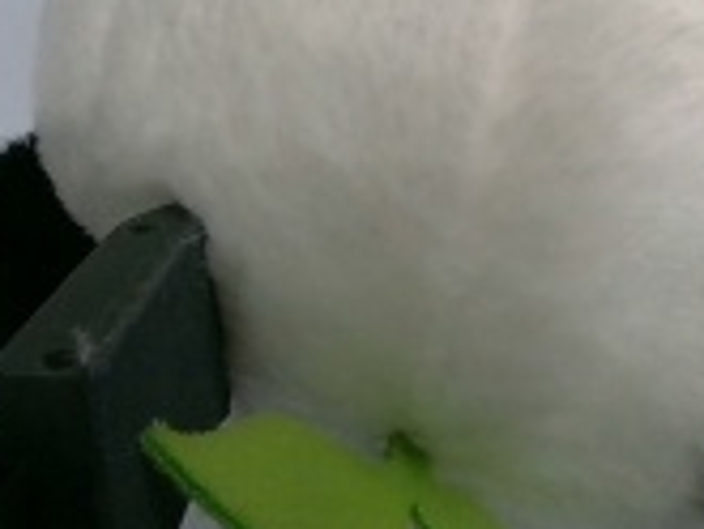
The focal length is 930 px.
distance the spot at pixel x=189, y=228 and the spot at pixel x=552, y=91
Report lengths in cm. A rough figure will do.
4 cm.
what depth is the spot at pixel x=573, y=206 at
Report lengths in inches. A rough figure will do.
3 in.
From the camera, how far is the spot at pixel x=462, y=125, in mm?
83 mm.
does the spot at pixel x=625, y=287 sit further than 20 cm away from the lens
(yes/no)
No.
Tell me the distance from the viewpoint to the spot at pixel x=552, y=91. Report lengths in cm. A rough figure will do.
8 cm.
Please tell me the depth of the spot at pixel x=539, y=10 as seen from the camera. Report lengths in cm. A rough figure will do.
8 cm.
